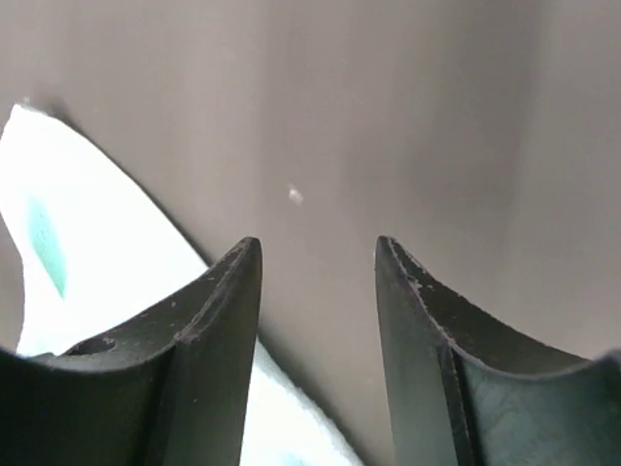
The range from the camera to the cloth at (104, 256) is 10 inches.
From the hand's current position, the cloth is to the left.
